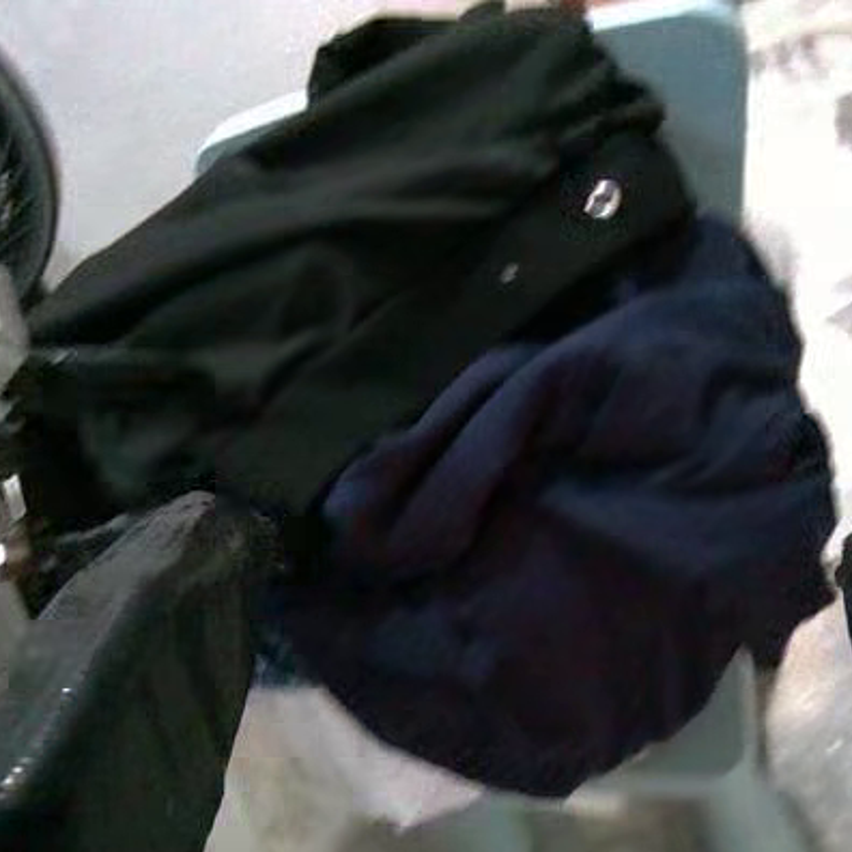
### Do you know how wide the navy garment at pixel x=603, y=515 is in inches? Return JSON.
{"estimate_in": 9.2}

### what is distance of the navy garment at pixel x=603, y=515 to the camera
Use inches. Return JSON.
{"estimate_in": 12.8}

